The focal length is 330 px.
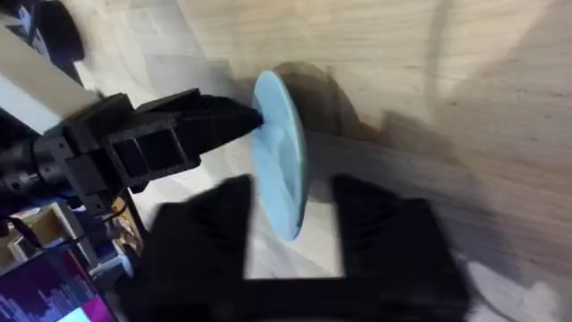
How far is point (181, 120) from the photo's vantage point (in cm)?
21.5

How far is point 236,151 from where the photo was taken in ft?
1.041

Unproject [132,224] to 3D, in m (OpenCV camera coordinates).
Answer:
(-0.562, 0.242, 1.169)

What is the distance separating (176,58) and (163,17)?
0.125 ft

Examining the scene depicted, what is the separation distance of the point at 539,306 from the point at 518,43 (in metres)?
0.133

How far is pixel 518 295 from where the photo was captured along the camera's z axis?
17.2 centimetres

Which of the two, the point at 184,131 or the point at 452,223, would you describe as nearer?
the point at 452,223

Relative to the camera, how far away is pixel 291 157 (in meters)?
0.192

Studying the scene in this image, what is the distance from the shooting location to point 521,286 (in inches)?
6.66

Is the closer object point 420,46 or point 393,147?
point 420,46

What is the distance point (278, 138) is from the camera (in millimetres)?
227

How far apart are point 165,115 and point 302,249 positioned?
173mm

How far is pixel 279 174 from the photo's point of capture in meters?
0.232

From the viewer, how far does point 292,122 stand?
0.576 ft

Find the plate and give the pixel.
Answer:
(281, 179)

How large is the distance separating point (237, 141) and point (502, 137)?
0.712 ft

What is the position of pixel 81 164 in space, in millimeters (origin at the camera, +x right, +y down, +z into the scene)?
(-129, 5, 203)

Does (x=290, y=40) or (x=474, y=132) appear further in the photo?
(x=290, y=40)
